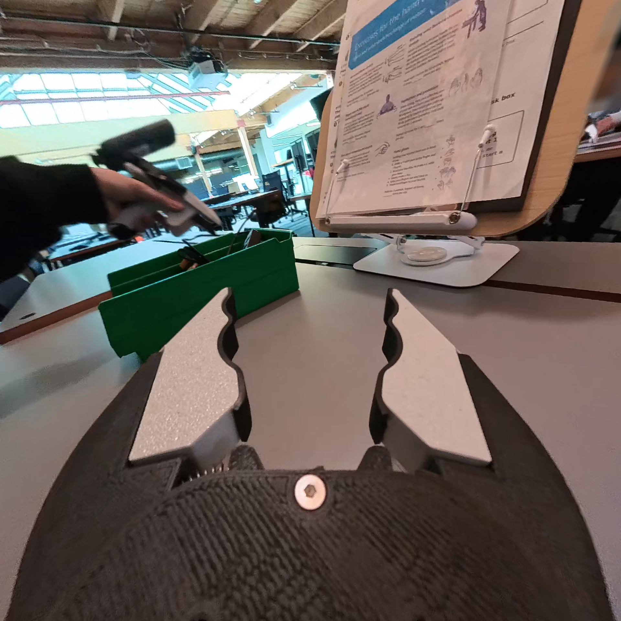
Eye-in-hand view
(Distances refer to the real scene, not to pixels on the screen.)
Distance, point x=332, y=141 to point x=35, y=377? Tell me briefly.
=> 59.8 centimeters or so.
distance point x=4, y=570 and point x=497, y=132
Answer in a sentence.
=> My estimate is 52.9 centimeters.
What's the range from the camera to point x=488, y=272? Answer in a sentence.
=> I'd estimate 36.1 centimeters.
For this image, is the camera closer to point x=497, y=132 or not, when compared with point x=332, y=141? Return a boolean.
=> True
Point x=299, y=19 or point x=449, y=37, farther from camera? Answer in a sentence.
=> That would be point x=299, y=19.
